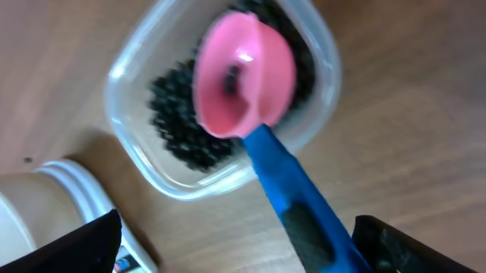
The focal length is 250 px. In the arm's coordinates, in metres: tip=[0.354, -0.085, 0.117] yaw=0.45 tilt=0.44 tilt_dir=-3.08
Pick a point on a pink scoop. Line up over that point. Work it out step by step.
Pink scoop: pixel (243, 80)
Where the gripper would land: (301, 140)
Gap right in the picture ≈ -0.032 m
Gap up in the picture ≈ 0.052 m
Picture right, in the arm's axes = (cos(yaw), sin(yaw)) = (cos(0.45), sin(0.45)) = (0.900, 0.435)
Picture up, in the arm's axes = (-sin(yaw), cos(yaw)) = (-0.435, 0.900)
Move = gap right × picture right + gap up × picture up = -0.032 × (0.900, 0.435) + 0.052 × (-0.435, 0.900) = (-0.051, 0.033) m
New position = tip + move = (0.354, -0.085) + (-0.051, 0.033) = (0.303, -0.052) m
Distance to move = √((-0.051)² + 0.033²) = 0.061 m
Lined up already (within 0.02 m)? 0.061 ≥ 0.02, so no
